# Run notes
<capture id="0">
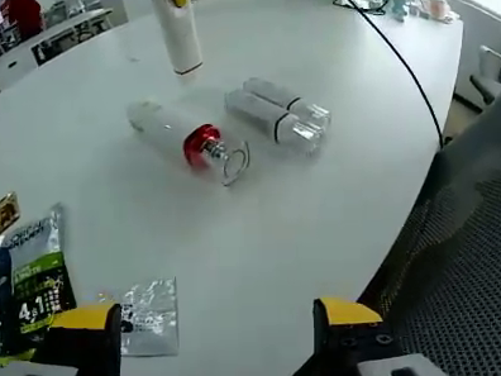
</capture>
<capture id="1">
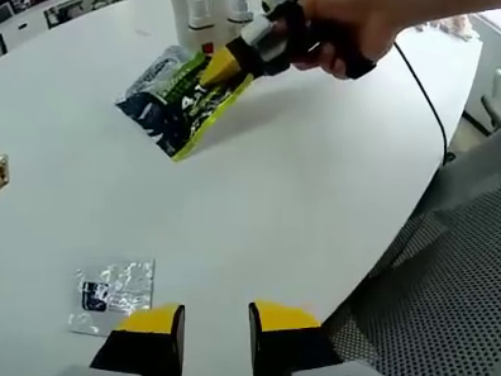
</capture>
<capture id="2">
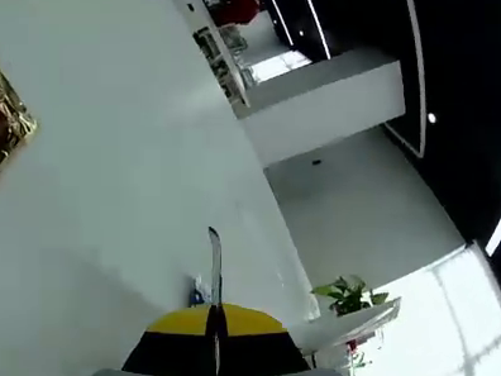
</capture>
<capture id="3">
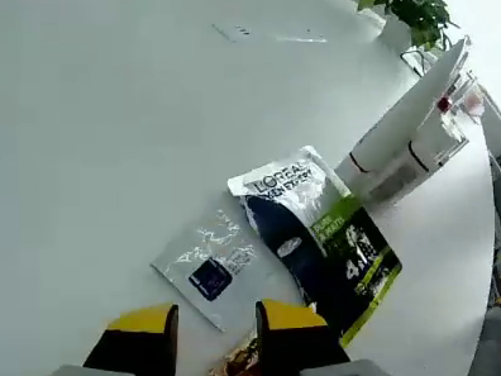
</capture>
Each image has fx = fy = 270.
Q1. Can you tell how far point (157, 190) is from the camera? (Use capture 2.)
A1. 23.8 cm

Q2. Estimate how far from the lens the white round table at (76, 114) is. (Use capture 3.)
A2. 18.6 cm

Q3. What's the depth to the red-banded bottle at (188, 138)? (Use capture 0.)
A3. 24.2 cm

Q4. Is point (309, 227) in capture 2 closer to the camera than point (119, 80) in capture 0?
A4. no

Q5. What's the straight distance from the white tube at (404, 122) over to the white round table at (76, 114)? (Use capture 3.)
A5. 26.9 cm

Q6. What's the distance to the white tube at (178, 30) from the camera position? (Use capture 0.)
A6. 28.0 cm

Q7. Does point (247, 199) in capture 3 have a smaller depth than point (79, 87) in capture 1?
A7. yes

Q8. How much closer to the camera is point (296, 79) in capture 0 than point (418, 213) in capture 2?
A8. 227.7 cm

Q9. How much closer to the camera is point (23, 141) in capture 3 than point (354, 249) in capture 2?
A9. 252.7 cm

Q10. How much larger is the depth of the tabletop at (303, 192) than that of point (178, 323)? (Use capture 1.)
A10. 14.1 cm

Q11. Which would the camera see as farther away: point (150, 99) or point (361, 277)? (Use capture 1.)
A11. point (150, 99)

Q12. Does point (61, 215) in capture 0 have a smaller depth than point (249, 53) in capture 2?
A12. yes

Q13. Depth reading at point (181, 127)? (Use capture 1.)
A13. 26.0 cm

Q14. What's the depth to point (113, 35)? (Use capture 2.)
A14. 24.1 cm

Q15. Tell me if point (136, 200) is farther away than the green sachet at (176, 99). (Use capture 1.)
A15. no

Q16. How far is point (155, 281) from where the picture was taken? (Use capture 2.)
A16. 18.3 cm

